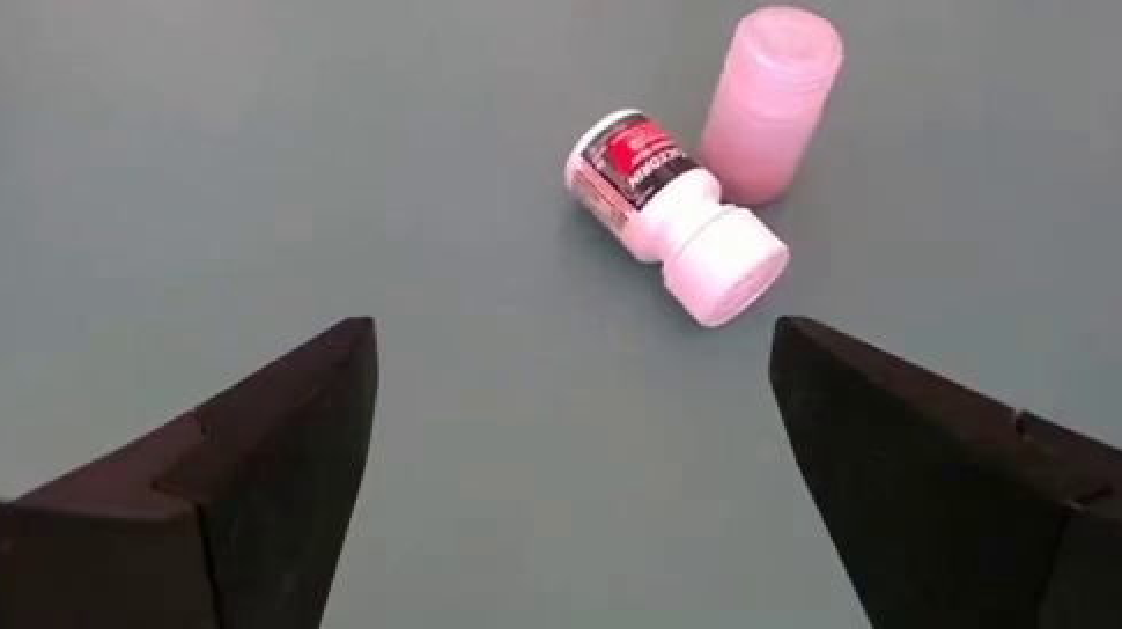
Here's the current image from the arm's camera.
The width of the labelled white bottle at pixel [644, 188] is 3 centimetres.
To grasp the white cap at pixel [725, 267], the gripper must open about 3 centimetres.
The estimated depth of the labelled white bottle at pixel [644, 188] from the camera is 22 centimetres.
